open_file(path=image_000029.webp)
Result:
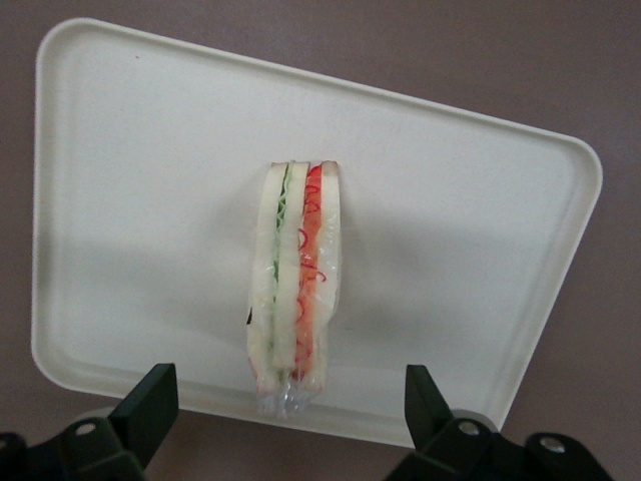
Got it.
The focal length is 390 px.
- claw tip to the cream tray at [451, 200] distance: 172 mm
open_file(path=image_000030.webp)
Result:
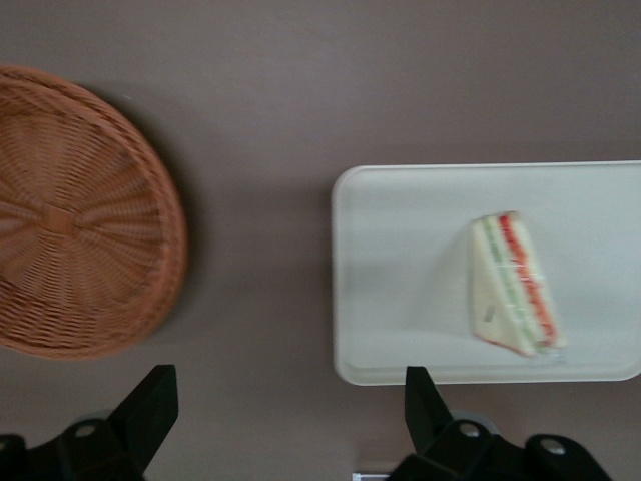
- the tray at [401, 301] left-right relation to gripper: Right
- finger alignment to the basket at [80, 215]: Left by 244 mm, up by 42 mm
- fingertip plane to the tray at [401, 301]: 281 mm
